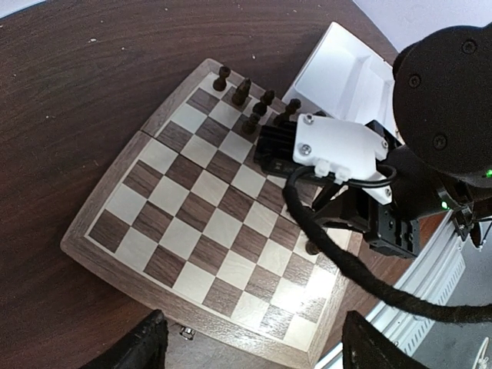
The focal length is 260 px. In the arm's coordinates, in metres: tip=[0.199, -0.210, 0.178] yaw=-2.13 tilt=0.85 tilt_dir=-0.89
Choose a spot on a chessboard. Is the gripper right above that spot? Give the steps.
Chessboard: at (185, 226)
Spot straight below the gripper: (202, 302)
Gap right in the picture ~ -0.018 m
Gap up in the picture ~ 0.071 m
Picture right, in the arm's axes = (cos(yaw), sin(yaw)) = (cos(-2.13), sin(-2.13)) = (-0.531, -0.848)
Picture up, in the arm's axes = (-sin(yaw), cos(yaw)) = (0.848, -0.531)
Move = gap right * picture right + gap up * picture up = -0.018 * (-0.531, -0.848) + 0.071 * (0.848, -0.531) = (0.070, -0.022) m
Goal = tip + move = (0.199, -0.210) + (0.070, -0.022) = (0.269, -0.232) m
Distance to move = sqrt(0.070**2 + (-0.022)**2) = 0.073 m
Lined up (within 0.02 m)? 0.073 >= 0.02, so no
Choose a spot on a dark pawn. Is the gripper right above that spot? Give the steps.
Dark pawn: at (219, 84)
Spot straight below the gripper: (202, 302)
Gap right in the picture ~ 0.001 m
Gap up in the picture ~ 0.240 m
Picture right, in the arm's axes = (cos(yaw), sin(yaw)) = (cos(-2.13), sin(-2.13)) = (-0.531, -0.848)
Picture up, in the arm's axes = (-sin(yaw), cos(yaw)) = (0.848, -0.531)
Move = gap right * picture right + gap up * picture up = 0.001 * (-0.531, -0.848) + 0.240 * (0.848, -0.531) = (0.203, -0.128) m
Goal = tip + move = (0.199, -0.210) + (0.203, -0.128) = (0.402, -0.338) m
Distance to move = sqrt(0.203**2 + (-0.128)**2) = 0.240 m
Lined up (within 0.02 m)? 0.240 >= 0.02, so no
